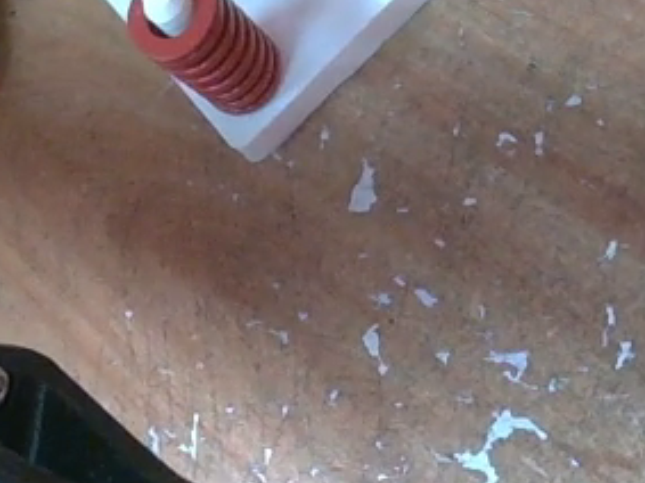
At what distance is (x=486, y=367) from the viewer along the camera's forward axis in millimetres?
278

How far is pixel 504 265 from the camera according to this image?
0.931 ft

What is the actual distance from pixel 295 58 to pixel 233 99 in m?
0.029

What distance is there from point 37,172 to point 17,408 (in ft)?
0.759

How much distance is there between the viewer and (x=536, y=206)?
11.19 inches

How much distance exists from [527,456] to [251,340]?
10.2 cm

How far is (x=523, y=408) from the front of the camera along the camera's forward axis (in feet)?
0.891

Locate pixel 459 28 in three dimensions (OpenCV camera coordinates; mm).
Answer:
(46, -70, 307)

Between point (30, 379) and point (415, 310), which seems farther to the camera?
point (415, 310)

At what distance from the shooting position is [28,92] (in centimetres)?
36.7

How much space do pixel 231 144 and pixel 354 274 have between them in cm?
6.3

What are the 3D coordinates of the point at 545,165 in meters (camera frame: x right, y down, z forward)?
(0.071, -0.023, 0.286)

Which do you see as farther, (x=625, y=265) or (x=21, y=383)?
(x=625, y=265)

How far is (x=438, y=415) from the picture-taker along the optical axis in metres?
0.280

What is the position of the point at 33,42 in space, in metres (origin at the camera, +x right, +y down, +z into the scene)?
(-0.119, -0.081, 0.372)

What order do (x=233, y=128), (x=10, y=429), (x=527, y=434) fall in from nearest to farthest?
(x=10, y=429) < (x=527, y=434) < (x=233, y=128)

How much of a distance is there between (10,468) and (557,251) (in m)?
0.208

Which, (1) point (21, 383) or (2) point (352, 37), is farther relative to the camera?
(2) point (352, 37)

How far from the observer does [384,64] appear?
12.36 inches

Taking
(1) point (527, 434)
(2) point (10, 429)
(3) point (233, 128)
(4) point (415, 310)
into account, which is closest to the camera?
(2) point (10, 429)

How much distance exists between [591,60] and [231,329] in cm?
14.8

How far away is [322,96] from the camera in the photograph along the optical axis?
12.48 inches

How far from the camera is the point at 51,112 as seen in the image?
1.185 feet
